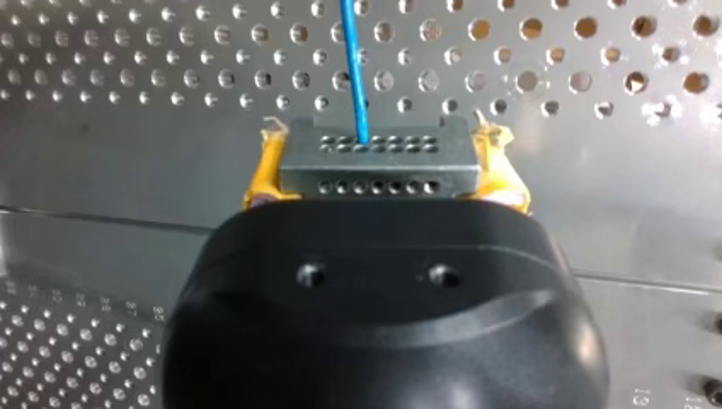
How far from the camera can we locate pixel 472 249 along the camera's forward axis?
3.22 inches

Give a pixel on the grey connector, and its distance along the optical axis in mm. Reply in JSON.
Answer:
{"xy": [375, 167], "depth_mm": 116}

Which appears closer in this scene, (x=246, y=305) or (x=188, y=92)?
(x=246, y=305)

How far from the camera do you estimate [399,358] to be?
67 millimetres

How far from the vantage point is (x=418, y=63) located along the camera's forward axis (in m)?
0.219

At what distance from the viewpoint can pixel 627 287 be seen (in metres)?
0.217

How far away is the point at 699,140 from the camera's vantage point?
194 millimetres

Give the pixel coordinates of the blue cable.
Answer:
(353,69)

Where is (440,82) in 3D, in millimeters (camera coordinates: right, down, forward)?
(34, -54, 219)

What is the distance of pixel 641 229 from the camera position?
8.23 inches

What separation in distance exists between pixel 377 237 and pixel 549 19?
0.511 feet

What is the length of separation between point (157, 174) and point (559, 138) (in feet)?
0.672

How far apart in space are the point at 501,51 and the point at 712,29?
74mm

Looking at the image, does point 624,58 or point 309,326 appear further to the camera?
point 624,58

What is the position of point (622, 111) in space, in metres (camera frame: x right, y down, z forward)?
(0.102, -0.038, 0.200)

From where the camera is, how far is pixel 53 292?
331 millimetres

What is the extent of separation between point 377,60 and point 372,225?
0.501 ft

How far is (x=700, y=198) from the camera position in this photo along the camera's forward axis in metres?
0.199

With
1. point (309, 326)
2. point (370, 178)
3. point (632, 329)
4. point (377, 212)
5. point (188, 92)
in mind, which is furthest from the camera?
point (188, 92)
